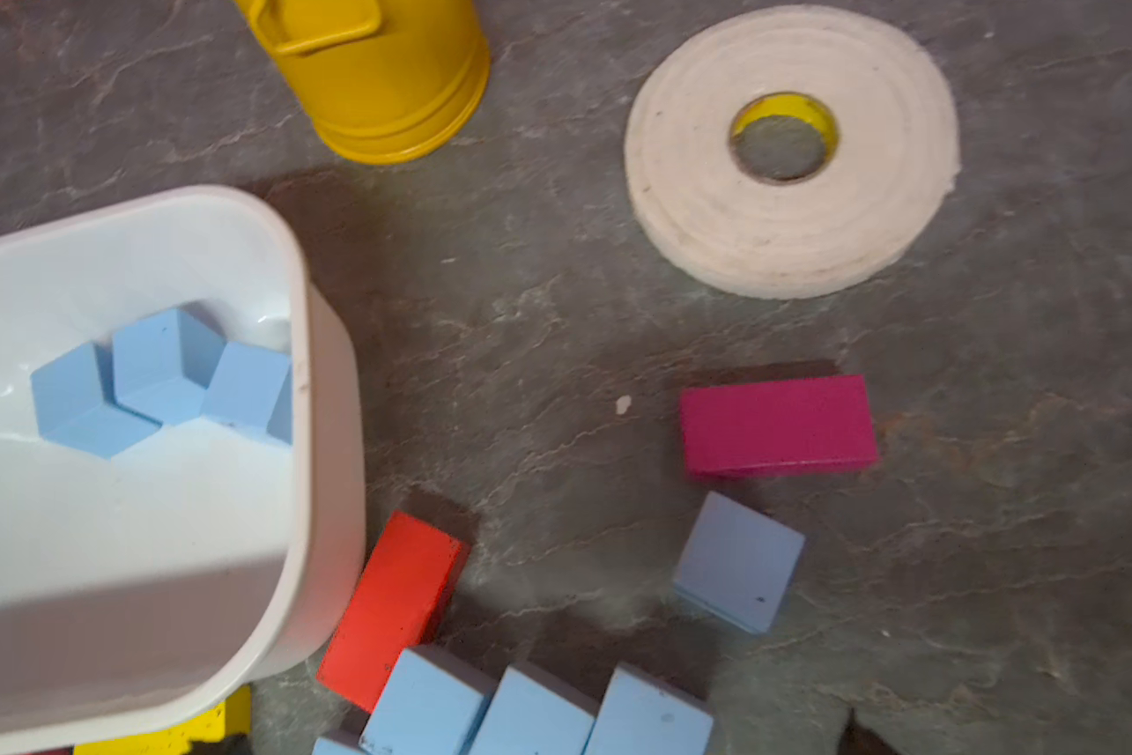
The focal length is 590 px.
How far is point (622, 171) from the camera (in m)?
0.254
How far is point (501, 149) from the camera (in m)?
0.268
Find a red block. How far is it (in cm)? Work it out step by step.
Position in the image: (393, 606)
Edge pixels: (352, 597), (434, 635)
Apparent size = √((434 − 352)² + (635 − 597)²) = 90 px
Real size ≈ 3.2 cm
Distance from the camera = focal length × real size / apparent size = 590 × 3.2 / 90 = 21.0 cm
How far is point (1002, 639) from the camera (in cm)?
18.4
